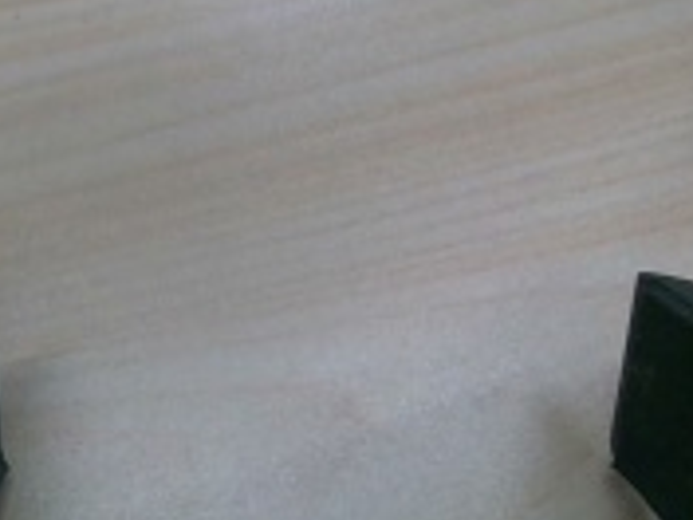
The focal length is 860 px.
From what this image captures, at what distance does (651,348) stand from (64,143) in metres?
0.08

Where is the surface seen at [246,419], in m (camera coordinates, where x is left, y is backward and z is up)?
(0.013, -0.107, -0.020)

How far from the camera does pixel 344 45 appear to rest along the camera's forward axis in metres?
0.14

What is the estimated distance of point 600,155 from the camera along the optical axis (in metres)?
0.13

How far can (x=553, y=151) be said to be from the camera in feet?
0.44

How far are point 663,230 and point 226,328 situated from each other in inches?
2.54

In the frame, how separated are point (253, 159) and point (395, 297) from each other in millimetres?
29

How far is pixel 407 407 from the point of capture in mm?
111

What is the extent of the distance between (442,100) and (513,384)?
46mm

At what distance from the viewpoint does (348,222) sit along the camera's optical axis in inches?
4.82

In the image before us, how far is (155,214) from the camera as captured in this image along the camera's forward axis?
119mm

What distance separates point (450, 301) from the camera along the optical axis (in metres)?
0.12

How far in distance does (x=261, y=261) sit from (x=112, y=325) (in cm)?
2.2

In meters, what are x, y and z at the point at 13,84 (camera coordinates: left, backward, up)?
(0.051, -0.126, 0.027)

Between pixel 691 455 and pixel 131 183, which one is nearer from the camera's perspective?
pixel 691 455

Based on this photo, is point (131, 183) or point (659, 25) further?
point (659, 25)

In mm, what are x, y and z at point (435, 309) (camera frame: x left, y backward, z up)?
(-11, -118, -7)

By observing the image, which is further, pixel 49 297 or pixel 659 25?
pixel 659 25

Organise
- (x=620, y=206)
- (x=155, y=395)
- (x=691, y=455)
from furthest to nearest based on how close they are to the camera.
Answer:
1. (x=620, y=206)
2. (x=155, y=395)
3. (x=691, y=455)

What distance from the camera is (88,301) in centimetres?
11.1

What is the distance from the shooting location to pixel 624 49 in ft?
0.48

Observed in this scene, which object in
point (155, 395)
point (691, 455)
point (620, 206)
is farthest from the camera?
point (620, 206)
